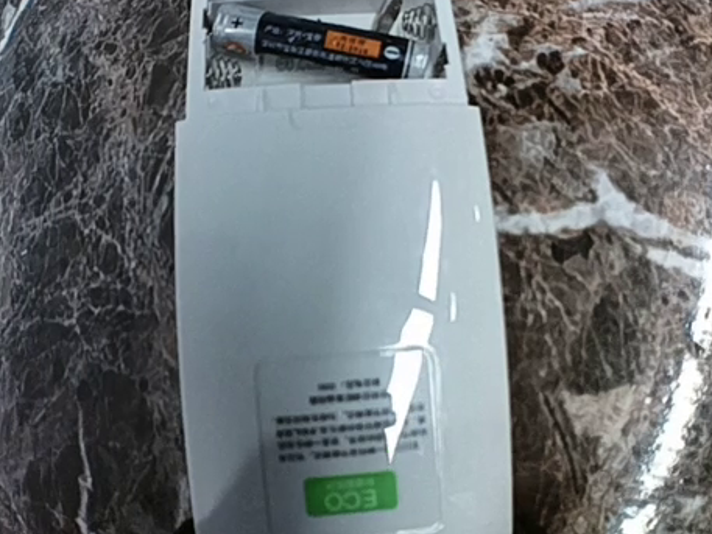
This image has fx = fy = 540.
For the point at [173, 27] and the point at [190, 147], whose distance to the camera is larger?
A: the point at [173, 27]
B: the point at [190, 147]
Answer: A
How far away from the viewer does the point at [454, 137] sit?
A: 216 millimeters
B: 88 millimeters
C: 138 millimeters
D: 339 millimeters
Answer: B
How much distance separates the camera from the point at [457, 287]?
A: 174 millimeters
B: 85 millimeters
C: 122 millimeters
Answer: B
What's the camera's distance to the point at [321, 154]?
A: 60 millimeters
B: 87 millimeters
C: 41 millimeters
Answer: B
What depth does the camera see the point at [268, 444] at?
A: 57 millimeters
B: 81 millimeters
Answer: B
